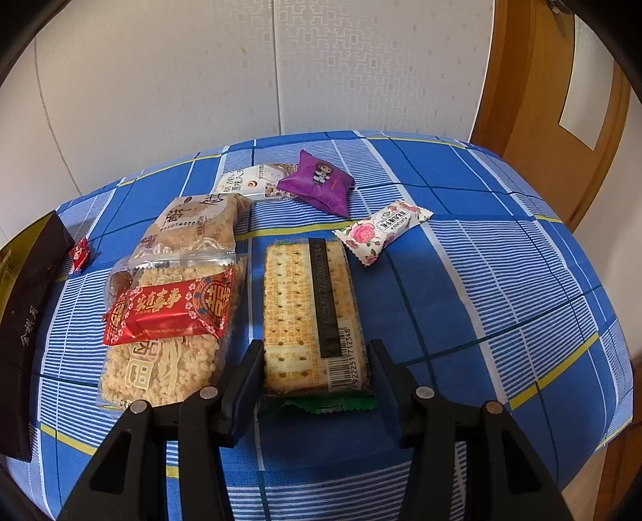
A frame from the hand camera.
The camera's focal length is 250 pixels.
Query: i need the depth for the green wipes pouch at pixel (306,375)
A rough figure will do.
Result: no green wipes pouch in view
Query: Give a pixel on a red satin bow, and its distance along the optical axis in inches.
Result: no red satin bow in view
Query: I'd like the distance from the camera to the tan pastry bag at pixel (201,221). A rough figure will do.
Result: 6 inches
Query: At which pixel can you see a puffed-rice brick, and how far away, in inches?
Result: (161,361), 4 inches
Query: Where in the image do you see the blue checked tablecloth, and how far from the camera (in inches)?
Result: (482,289), 6 inches
